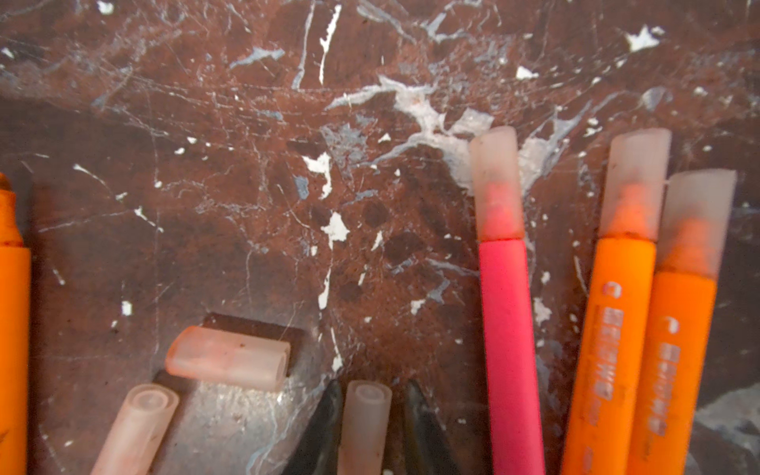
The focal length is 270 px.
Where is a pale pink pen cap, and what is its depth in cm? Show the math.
Location: (138, 429)
Edges: (113, 424), (159, 445)
Size in the image = sqrt((159 - 113)^2 + (445 - 424)^2) = 51 px
True size: about 1.6 cm
Distance = focal length * true size / size in the image = 270 * 1.6 / 51 = 8.5 cm
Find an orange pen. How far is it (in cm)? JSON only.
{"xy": [597, 441], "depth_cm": 8.4}
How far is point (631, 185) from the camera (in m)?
0.093
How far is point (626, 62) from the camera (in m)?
0.107
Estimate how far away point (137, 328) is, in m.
0.100
